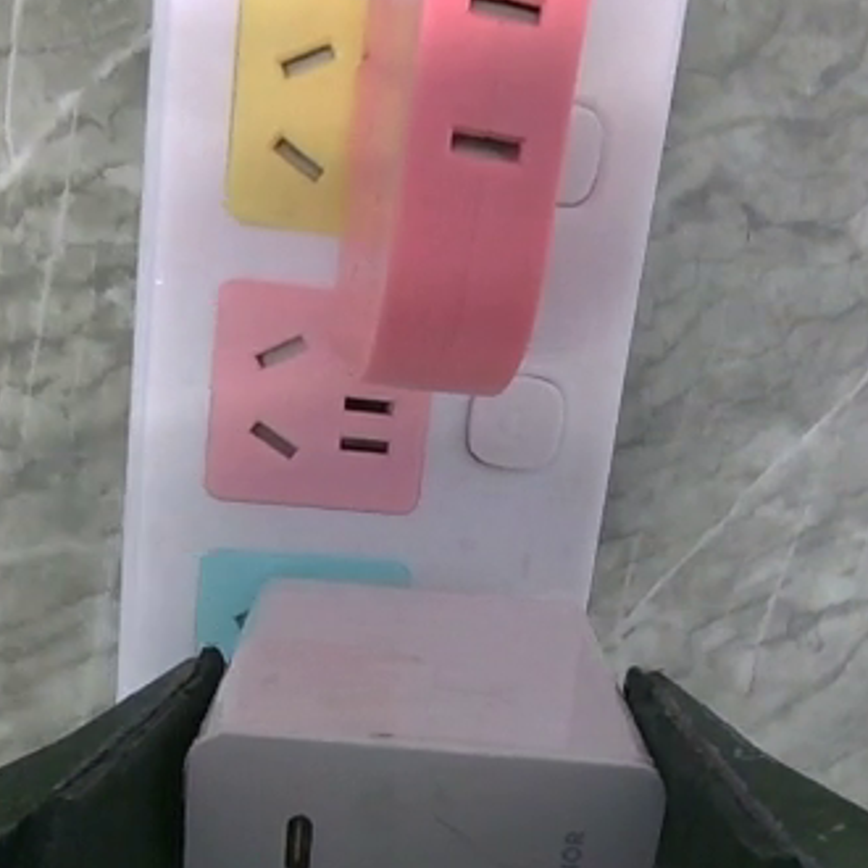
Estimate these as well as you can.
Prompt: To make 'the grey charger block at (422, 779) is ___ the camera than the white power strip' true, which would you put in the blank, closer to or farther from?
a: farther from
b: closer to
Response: b

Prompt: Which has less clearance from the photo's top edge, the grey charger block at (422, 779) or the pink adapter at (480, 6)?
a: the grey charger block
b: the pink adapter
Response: b

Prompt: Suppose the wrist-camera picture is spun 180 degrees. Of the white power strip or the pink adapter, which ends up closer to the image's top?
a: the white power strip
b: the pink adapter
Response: a

